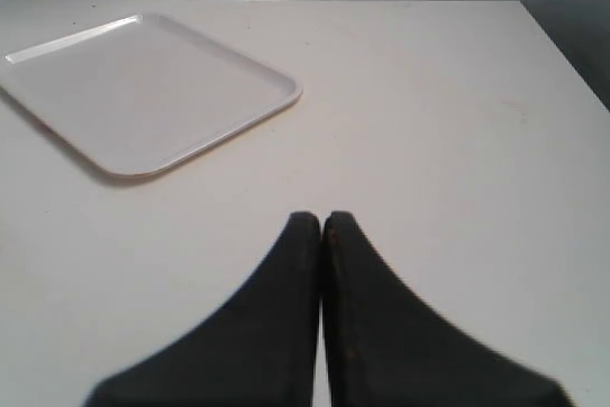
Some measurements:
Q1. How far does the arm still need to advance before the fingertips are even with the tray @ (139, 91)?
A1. approx. 40 cm

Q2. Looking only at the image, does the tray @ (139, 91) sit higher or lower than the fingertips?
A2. higher

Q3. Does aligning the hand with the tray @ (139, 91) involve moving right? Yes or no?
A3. no

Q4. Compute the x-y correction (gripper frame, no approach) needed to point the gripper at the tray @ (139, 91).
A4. left by 16 cm, then down by 8 cm

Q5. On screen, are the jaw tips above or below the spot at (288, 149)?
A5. below

